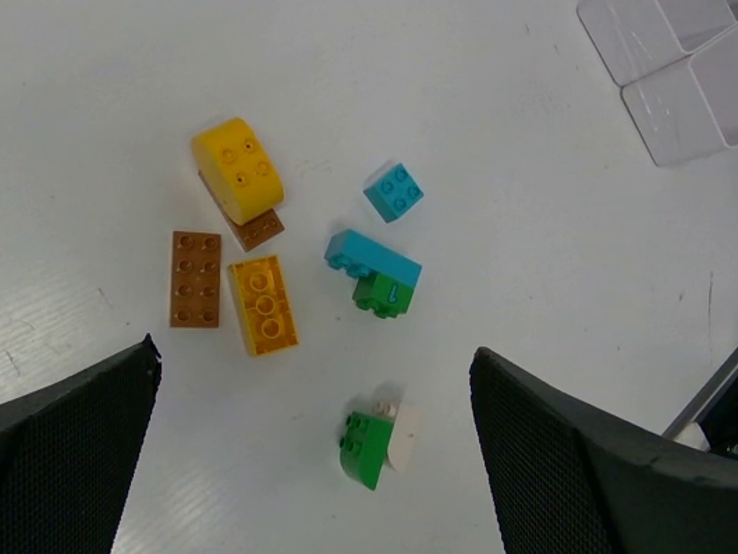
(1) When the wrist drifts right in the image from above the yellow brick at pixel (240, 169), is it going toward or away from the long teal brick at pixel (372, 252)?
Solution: toward
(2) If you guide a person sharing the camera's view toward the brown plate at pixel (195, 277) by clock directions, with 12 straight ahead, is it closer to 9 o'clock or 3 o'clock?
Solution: 9 o'clock
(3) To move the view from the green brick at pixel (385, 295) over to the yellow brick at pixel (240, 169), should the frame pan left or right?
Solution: left
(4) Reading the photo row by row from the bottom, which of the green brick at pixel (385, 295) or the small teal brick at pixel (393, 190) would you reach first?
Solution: the green brick
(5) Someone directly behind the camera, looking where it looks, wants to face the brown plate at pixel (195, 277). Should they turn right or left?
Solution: left
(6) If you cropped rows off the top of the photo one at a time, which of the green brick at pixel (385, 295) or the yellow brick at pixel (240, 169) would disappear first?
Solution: the yellow brick
